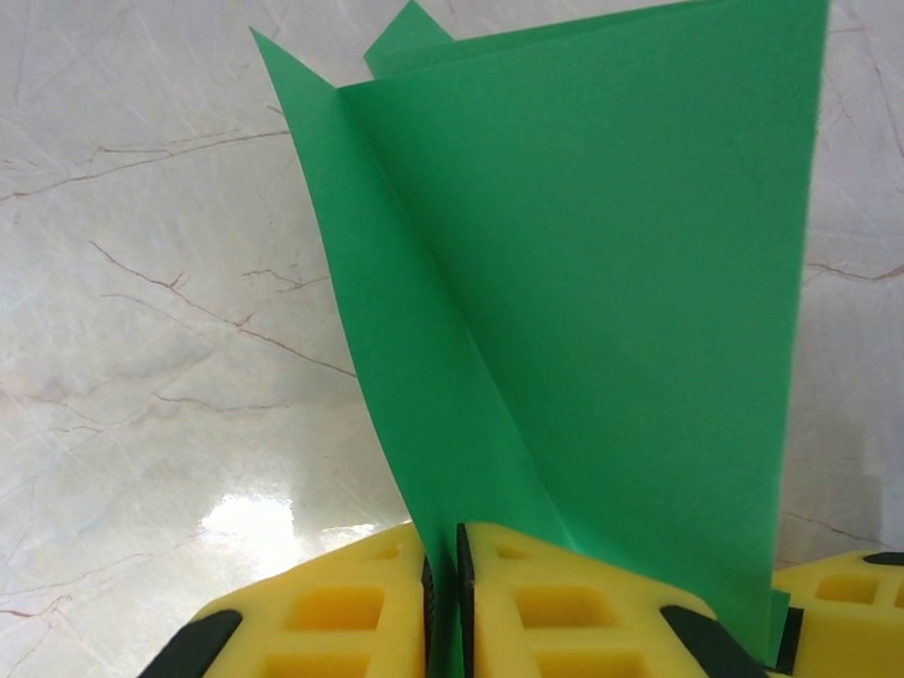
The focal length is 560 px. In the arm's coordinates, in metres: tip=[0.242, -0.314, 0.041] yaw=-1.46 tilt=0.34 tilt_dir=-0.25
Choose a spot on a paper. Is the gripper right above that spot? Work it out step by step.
Paper: at (560, 208)
Where the gripper would land: (448, 550)
Gap right in the picture ≈ 0.025 m
Gap up in the picture ≈ 0.059 m
Picture right, in the arm's axes = (cos(yaw), sin(yaw)) = (cos(-1.46), sin(-1.46)) = (0.111, -0.994)
Picture up, in the arm's axes = (-sin(yaw), cos(yaw)) = (0.994, 0.111)
Move = gap right × picture right + gap up × picture up = 0.025 × (0.111, -0.994) + 0.059 × (0.994, 0.111) = (0.061, -0.018) m
New position = tip + move = (0.242, -0.314) + (0.061, -0.018) = (0.303, -0.332) m
Distance to move = √(0.061² + (-0.018)²) = 0.064 m
Lined up (within 0.02 m)? 0.064 ≥ 0.02, so no
